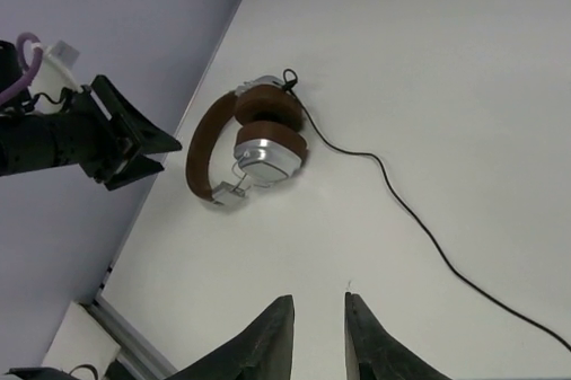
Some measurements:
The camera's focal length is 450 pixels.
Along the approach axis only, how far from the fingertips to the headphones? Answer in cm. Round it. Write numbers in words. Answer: Thirty-one centimetres.
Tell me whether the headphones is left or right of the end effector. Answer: Left.
